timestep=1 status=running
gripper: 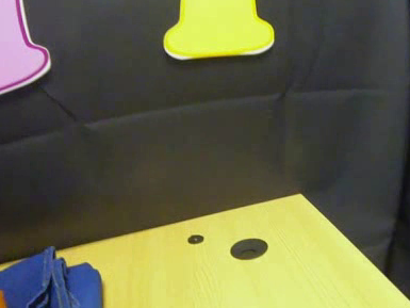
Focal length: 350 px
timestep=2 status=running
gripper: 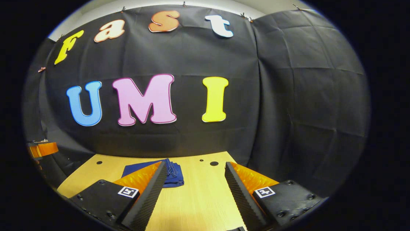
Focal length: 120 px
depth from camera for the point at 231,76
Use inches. 29.3 inches
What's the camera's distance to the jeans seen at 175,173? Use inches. 22.8 inches
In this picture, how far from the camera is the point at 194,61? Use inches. 25.5 inches
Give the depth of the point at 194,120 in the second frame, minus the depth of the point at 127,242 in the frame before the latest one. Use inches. 6.6 inches
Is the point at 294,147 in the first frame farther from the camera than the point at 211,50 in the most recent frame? no
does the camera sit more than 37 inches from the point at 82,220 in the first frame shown no
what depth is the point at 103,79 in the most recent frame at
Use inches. 19.0 inches
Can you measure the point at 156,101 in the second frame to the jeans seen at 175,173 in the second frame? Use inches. 18.8 inches
